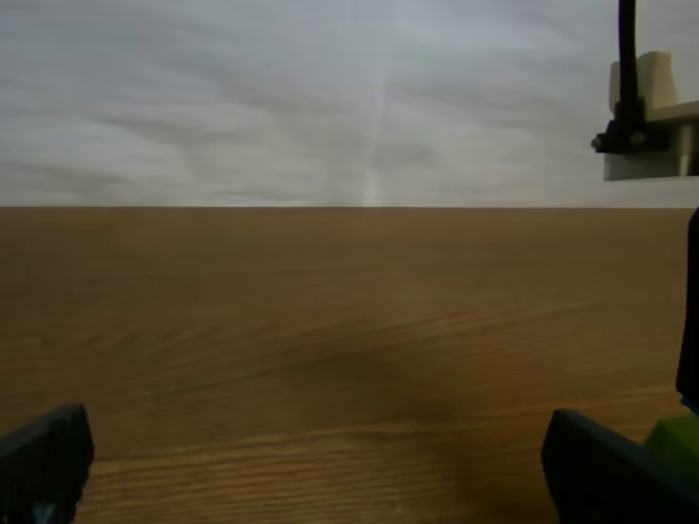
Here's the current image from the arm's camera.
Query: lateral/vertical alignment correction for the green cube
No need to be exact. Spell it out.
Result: Right one hundred seventy-three millimetres, then down one hundred two millimetres.
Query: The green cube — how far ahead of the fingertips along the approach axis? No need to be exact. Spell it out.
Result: Ninety-eight millimetres.
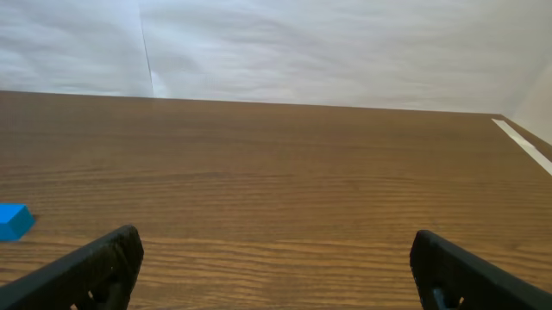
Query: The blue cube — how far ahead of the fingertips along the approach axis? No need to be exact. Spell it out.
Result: One hundred forty-three millimetres.
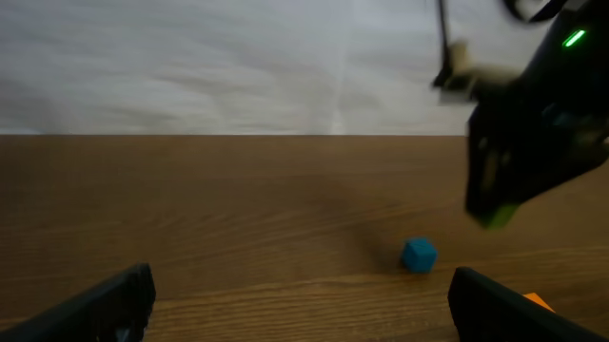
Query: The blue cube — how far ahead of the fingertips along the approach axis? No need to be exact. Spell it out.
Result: Two hundred one millimetres.
